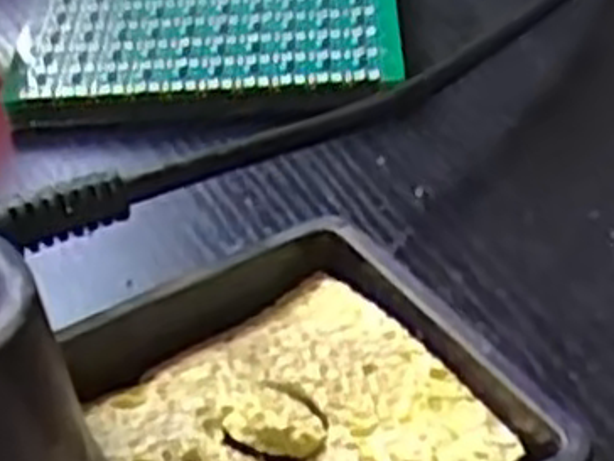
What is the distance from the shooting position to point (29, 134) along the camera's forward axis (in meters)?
0.283

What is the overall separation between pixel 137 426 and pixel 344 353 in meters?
0.035

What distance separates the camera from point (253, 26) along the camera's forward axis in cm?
30.0

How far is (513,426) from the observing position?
18.1cm

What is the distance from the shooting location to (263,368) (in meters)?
0.194

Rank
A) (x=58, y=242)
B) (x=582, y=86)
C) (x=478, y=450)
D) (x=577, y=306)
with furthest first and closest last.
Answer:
(x=582, y=86)
(x=577, y=306)
(x=58, y=242)
(x=478, y=450)

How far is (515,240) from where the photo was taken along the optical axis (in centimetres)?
24.3

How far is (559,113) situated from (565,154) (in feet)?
0.045

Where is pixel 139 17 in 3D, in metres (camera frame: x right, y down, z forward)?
(-0.043, -0.055, 0.307)

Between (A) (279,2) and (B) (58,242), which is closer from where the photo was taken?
(B) (58,242)

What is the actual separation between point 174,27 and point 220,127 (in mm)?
35

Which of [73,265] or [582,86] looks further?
[582,86]

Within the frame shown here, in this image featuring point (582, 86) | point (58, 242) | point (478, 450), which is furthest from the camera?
point (582, 86)

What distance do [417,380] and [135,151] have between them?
4.67 inches

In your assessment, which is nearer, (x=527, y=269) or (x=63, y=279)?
(x=63, y=279)

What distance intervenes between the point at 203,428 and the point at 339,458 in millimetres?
22

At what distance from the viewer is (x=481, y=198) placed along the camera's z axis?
0.254m

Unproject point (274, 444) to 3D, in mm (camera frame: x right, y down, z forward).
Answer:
(-5, 32, 179)

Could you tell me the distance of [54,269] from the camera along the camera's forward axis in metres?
0.202

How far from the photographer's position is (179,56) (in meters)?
0.291

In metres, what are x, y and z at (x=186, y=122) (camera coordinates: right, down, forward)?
(-0.029, -0.026, 0.282)

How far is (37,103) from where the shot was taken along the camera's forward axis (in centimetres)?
28.1

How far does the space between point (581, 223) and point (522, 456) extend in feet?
0.259
